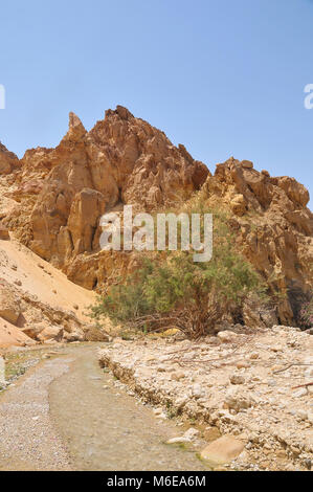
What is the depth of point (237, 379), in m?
7.023
